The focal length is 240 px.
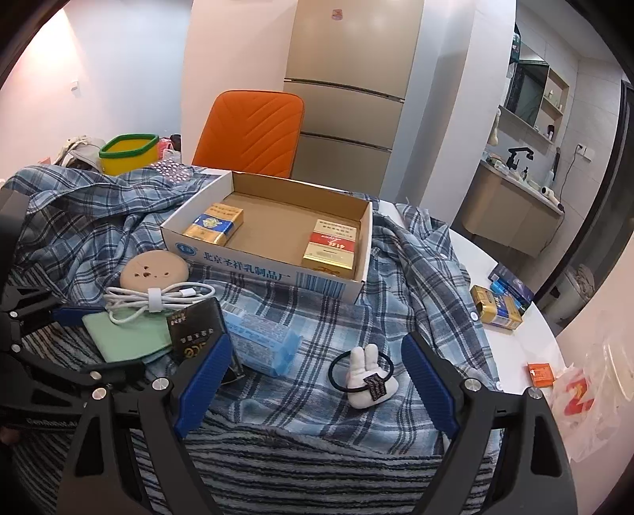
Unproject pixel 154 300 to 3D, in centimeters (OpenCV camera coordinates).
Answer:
(-14.3, 2.9, 17.8)

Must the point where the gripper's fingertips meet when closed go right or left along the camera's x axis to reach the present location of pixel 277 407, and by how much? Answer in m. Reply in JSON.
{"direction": "left", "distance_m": 0.031}

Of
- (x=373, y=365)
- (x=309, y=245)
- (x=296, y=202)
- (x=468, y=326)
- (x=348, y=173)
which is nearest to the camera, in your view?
(x=373, y=365)

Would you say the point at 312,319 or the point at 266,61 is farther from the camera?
the point at 266,61

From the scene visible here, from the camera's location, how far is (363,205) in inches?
14.51

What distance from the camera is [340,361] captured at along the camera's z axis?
0.208 meters

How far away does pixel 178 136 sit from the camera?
236.8 cm

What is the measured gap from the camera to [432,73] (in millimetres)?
1024

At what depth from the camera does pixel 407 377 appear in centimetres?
19.0

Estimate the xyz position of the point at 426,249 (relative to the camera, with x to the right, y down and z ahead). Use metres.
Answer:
(0.158, -0.026, 0.325)

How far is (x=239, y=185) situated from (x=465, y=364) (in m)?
0.416

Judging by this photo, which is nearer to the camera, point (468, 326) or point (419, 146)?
point (468, 326)

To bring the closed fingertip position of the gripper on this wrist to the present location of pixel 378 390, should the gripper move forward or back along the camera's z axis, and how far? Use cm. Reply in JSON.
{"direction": "forward", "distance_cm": 3.8}

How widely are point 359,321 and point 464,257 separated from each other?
0.932 feet

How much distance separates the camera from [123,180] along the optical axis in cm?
32.0

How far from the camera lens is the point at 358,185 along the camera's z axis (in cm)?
110.3

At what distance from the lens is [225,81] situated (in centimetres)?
119.5

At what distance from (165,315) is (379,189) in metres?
1.105

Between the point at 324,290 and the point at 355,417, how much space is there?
0.421 ft

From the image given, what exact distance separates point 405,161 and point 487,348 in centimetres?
153.8

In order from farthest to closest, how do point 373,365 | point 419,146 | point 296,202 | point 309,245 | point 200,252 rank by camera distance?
point 419,146 > point 296,202 > point 309,245 > point 200,252 > point 373,365

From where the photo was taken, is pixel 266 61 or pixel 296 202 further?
pixel 266 61

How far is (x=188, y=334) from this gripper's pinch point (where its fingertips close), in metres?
0.103

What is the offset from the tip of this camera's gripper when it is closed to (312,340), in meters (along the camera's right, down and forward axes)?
(-0.006, 0.032, 0.093)

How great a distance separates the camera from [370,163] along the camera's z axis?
3.359 feet

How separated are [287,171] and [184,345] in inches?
22.08

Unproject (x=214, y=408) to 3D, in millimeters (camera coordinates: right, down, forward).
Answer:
(-77, 106, 149)
